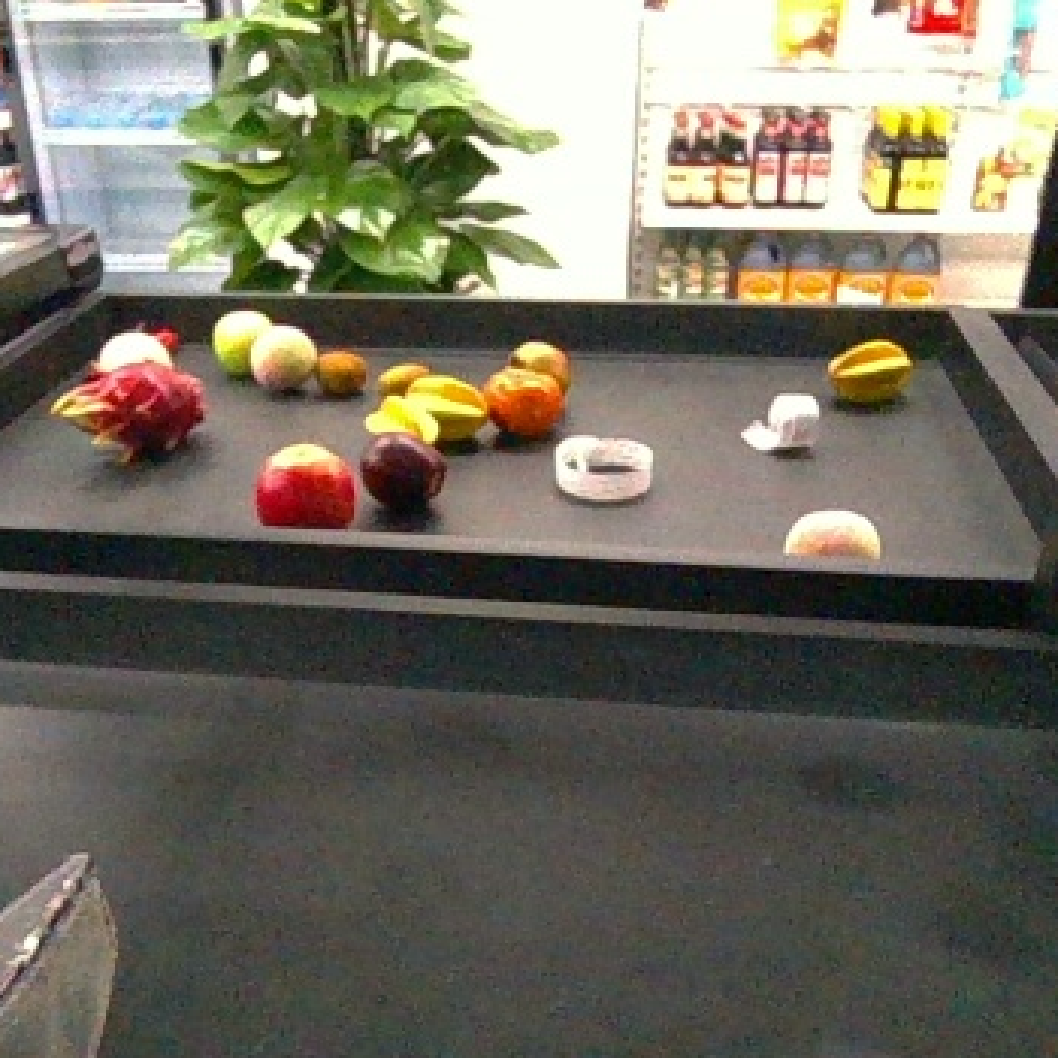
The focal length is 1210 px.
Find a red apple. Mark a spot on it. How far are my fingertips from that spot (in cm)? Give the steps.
Where the fingertips would meet: at (571, 886), depth ≈ 10.0 cm
Red apple: at (303, 488), depth ≈ 109.8 cm
Forward = object depth − fingertip depth = 109.8 − 10.0 = 99.8 cm
Right of the fingertips ≈ -16.6 cm
Down from the fingertips ≈ -13.9 cm
Distance = √(forward² + right² + down²) = √(99.8² + (-16.6)² + (-13.9)²) = 102.1 cm
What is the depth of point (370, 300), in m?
1.580
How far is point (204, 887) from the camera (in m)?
0.722
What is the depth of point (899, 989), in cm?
64.2
